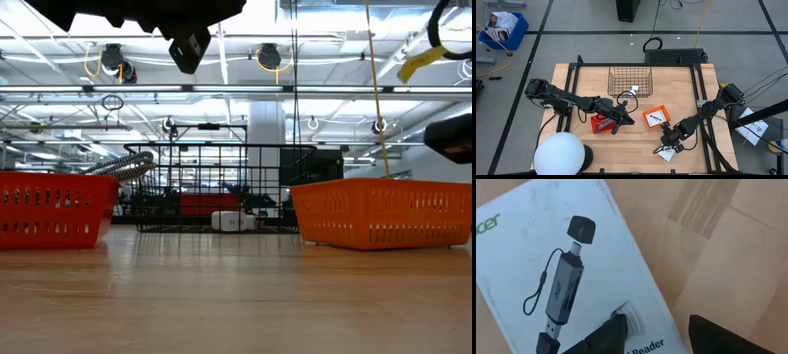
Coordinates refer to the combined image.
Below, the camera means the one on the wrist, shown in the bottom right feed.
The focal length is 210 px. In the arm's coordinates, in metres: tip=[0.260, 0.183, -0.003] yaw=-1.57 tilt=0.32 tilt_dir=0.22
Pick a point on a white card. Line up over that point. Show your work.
White card: at (559, 280)
Where the gripper would land: (655, 321)
Gap right in the image: about -0.053 m
Gap up in the image: about 0.022 m
Image right, in the arm's axes = (cos(yaw), sin(yaw)) = (cos(-1.57), sin(-1.57)) = (0.001, -1.000)
Image up, in the arm's axes = (-sin(yaw), cos(yaw)) = (1.000, 0.001)
Move = gap right * image right + gap up * image up = -0.053 * (0.001, -1.000) + 0.022 * (1.000, 0.001) = (0.022, 0.053) m
Goal = tip + move = (0.260, 0.183) + (0.022, 0.053) = (0.282, 0.236) m
Length of the move = sqrt(0.022^2 + 0.053^2) = 0.057 m
Lined up before the move (within 0.02 m)? 0.057 >= 0.02, so no
